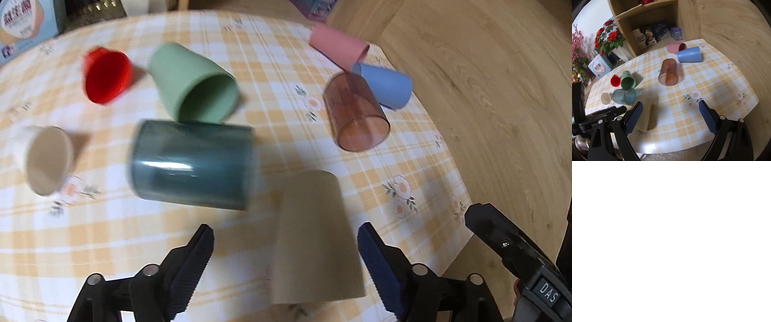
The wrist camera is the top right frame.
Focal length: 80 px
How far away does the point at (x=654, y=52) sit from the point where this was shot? about 50.3 centimeters
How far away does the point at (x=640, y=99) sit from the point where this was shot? about 21.8 centimeters
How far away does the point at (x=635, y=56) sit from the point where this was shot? about 52.3 centimeters
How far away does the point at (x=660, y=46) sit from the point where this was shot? about 60.7 centimeters
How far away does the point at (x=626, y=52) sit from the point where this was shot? about 49.4 centimeters
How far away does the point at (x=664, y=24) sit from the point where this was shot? about 60.2 centimeters
